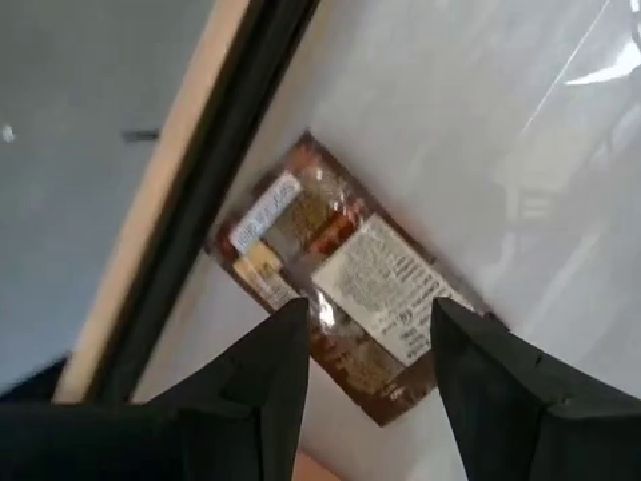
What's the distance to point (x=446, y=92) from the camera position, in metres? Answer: 0.178 m
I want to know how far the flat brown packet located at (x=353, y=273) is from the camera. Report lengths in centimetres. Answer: 18.8 cm
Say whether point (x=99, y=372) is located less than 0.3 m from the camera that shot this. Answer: yep
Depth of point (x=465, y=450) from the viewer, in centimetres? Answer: 8.4 cm
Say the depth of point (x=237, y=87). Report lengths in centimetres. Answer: 19.1 cm
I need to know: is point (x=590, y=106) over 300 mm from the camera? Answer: nope
